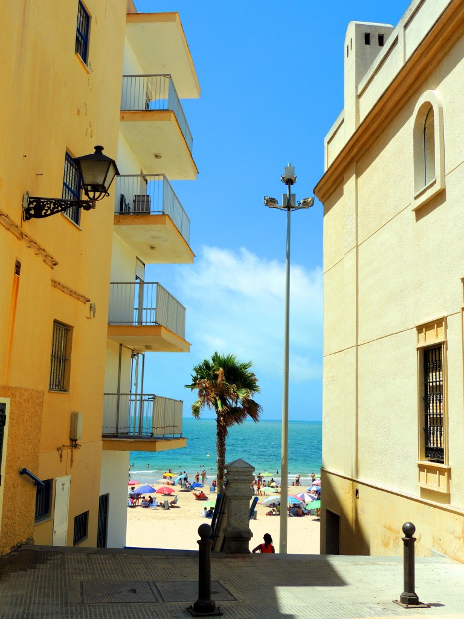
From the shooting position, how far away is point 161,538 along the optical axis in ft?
111

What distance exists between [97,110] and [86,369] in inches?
224

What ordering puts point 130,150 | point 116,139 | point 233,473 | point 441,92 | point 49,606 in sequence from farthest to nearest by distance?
1. point 130,150
2. point 116,139
3. point 441,92
4. point 233,473
5. point 49,606

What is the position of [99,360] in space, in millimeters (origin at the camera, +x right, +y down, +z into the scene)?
(-3038, 1170, 14641)

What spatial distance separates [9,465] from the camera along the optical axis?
357 inches

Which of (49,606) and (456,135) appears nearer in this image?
(49,606)

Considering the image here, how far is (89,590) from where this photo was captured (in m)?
7.45

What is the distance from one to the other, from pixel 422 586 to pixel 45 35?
10212 mm

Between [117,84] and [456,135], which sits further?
[117,84]

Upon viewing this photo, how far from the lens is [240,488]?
416 inches

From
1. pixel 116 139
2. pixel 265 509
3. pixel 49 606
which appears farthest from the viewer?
pixel 265 509

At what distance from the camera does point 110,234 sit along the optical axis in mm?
15477

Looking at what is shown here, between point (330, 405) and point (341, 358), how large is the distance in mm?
1547

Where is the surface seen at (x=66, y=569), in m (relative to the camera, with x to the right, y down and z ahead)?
(-2.17, 3.42, 8.41)

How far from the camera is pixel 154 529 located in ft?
123

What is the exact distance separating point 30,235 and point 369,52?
41.9 feet

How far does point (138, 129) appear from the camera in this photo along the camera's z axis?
18500 millimetres

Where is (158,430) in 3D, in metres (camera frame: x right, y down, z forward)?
(-1.99, 3.28, 17.31)

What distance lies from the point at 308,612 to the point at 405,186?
979 cm

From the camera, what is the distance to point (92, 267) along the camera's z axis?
13922 mm

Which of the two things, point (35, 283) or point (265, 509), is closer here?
point (35, 283)

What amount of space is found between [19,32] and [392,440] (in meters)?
10.7

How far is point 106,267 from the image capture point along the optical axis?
15047mm
